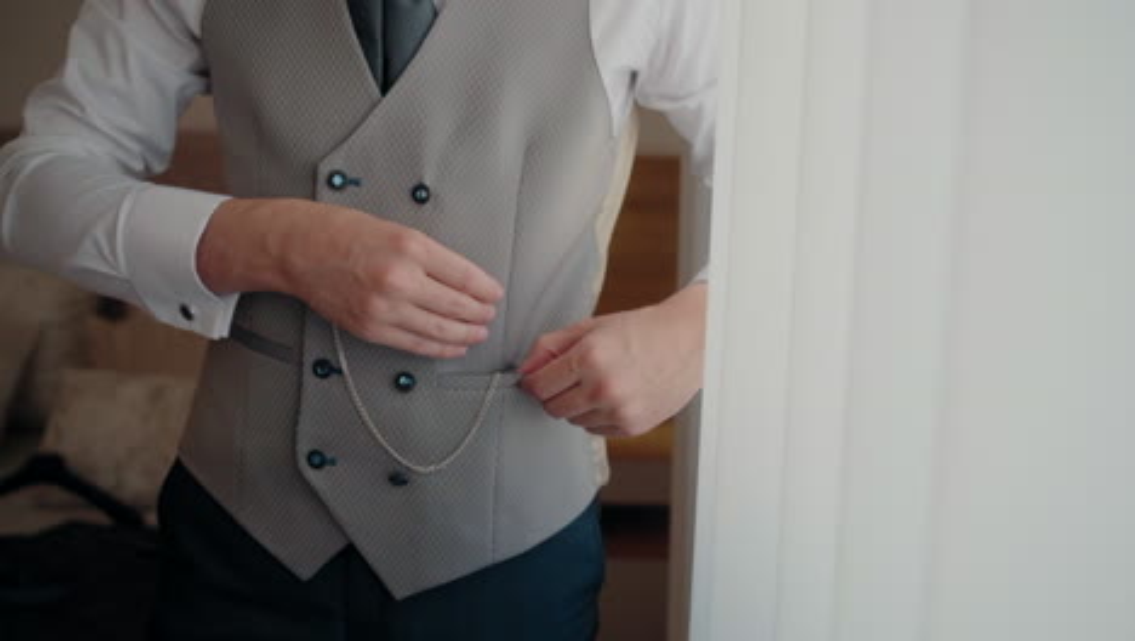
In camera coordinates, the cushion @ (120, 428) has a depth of 2.64 metres.
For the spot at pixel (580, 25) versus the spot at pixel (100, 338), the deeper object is the spot at pixel (100, 338).
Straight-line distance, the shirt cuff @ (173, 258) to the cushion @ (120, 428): 1.51 metres.
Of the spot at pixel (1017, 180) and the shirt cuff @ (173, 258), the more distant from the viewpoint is the shirt cuff @ (173, 258).
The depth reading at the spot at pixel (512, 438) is 1.25 metres.
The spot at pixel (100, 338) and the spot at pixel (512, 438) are 1.85 metres apart.
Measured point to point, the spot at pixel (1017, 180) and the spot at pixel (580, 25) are 0.48 metres apart.
